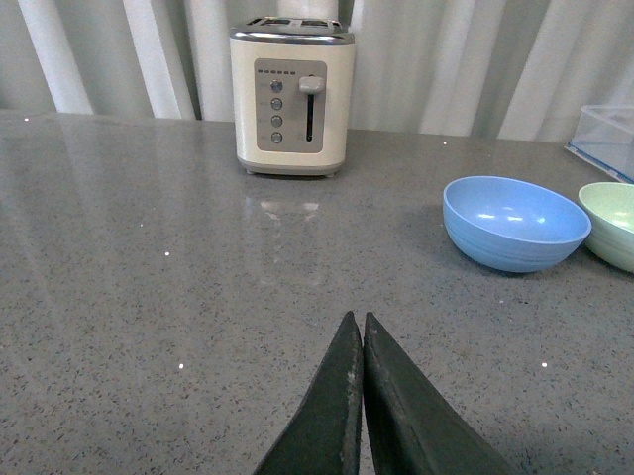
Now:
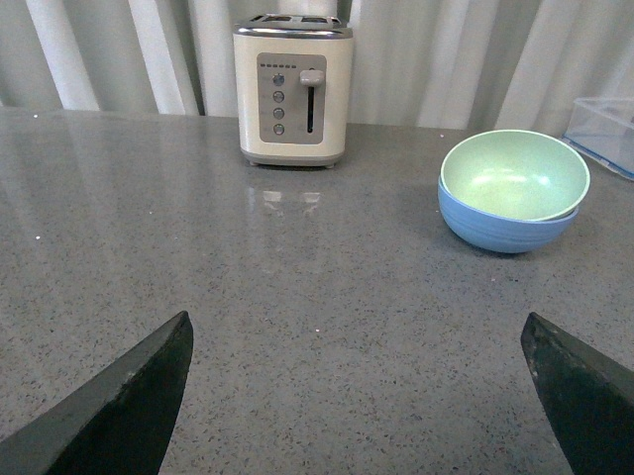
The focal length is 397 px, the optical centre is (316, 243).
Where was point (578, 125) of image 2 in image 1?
[584, 132]
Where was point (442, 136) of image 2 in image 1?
[445, 143]
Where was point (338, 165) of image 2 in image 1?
[338, 174]
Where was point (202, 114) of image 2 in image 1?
[199, 118]
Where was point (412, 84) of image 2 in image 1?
[414, 90]
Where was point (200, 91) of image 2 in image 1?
[197, 95]
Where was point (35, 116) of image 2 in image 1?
[26, 119]
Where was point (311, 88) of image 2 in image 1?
[311, 96]
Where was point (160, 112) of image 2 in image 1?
[156, 116]
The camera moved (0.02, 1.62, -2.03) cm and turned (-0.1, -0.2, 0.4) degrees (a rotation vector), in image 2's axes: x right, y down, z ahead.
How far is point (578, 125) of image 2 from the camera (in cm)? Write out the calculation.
Match in image 1: (584, 132)
Lens distortion: small
Corrected for the turn = (584, 132) rotated by (0.1, 0.2, -0.4) degrees = (585, 129)
Parallax in x = 585 - 578 = 7 px, too small to triangulate
Estimated depth ≈ 68.5 cm
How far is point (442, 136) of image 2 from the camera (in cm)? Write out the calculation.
Match in image 1: (445, 143)
Lens distortion: small
Corrected for the turn = (445, 143) rotated by (0.1, 0.2, -0.4) degrees = (446, 141)
Parallax in y = 141 - 136 = 5 px, too small to triangulate
Estimated depth ≈ 73.6 cm
